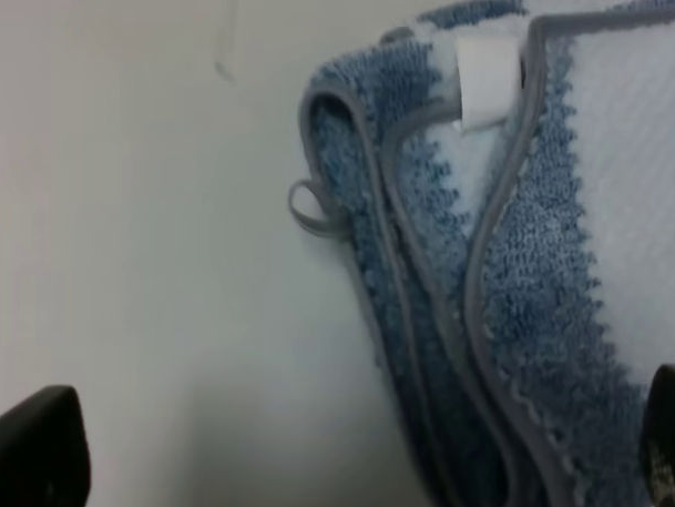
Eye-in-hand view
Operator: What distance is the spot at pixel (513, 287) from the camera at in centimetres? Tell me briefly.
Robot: Somewhere near 22.6 cm.
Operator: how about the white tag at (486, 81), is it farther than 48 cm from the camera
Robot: no
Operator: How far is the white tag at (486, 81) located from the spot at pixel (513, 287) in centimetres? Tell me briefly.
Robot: Straight line: 7.1 cm.
